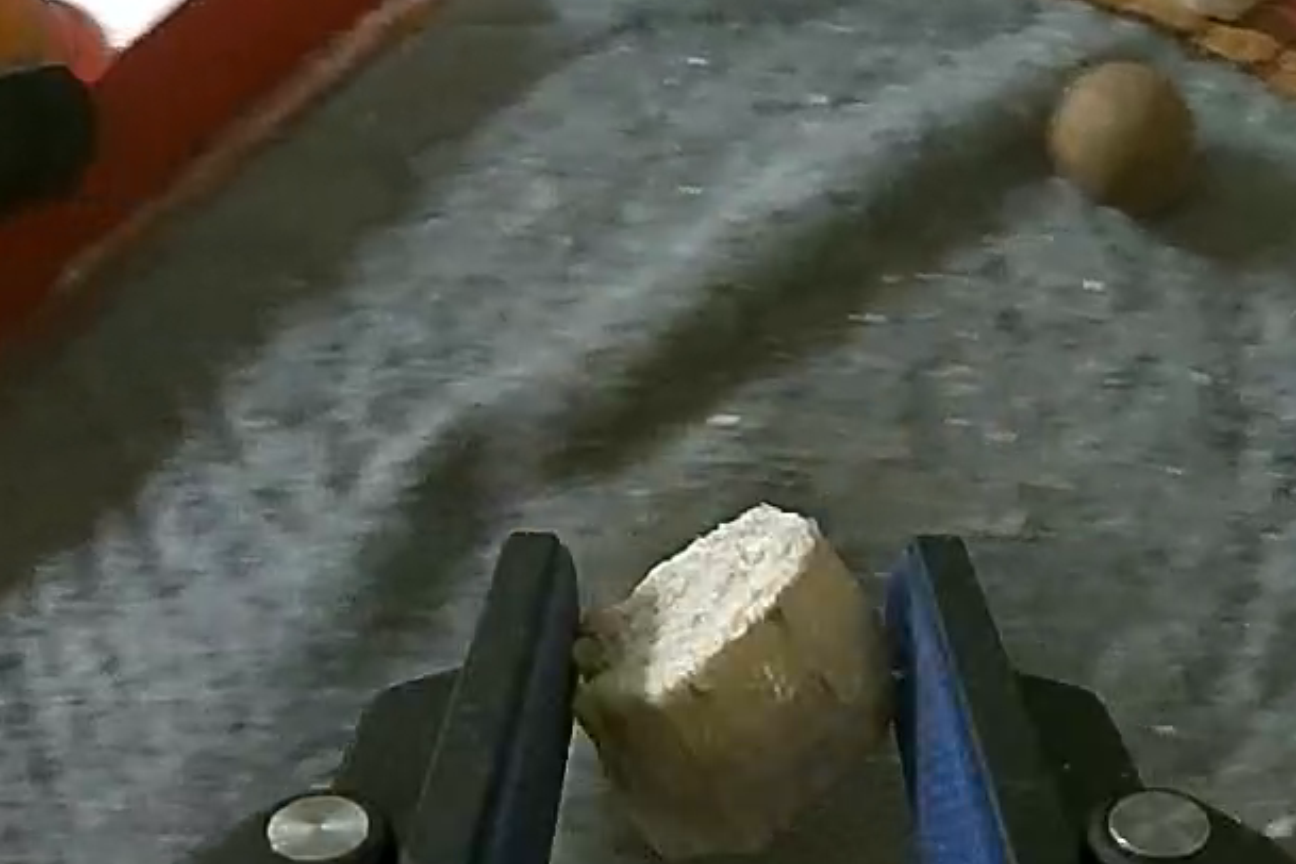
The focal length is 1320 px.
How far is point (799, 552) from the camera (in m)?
0.111
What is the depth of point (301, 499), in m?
0.184
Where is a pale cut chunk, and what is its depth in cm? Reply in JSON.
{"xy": [733, 705], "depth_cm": 10.3}
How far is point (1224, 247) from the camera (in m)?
0.183
